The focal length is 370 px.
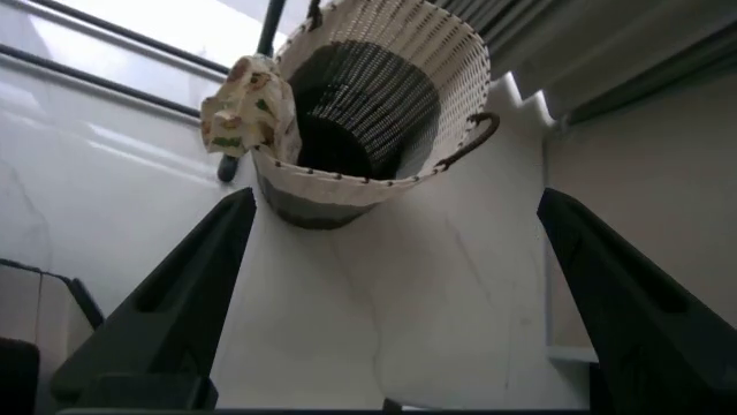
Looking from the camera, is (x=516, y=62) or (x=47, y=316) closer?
(x=47, y=316)

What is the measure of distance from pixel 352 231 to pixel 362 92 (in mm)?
358

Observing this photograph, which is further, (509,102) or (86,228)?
(509,102)

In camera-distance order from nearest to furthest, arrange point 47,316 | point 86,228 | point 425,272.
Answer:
point 47,316, point 86,228, point 425,272

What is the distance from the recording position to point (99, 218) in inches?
30.24

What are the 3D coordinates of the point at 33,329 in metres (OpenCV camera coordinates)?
(-0.452, 0.161, 0.500)

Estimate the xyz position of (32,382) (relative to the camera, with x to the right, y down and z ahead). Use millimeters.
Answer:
(-438, 225, 482)

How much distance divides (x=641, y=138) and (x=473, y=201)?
53.8cm

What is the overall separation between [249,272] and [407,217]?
0.464 meters

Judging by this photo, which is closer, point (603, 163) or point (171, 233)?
point (171, 233)

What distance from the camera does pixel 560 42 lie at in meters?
1.168

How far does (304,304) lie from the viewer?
912mm

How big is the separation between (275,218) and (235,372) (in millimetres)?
360

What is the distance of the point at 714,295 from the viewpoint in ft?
2.979

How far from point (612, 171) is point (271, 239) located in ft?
3.507

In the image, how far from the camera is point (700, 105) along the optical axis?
1037 mm

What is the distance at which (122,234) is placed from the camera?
780 millimetres

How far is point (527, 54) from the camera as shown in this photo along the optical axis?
1.190 meters

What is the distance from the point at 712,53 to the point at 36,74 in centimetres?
168.5

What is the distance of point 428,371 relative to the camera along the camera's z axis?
3.314ft

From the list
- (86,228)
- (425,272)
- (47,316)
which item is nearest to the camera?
(47,316)

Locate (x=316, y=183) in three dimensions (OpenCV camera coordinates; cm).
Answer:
(-7.6, -3.8, 55.2)

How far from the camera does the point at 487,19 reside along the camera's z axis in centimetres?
109.5
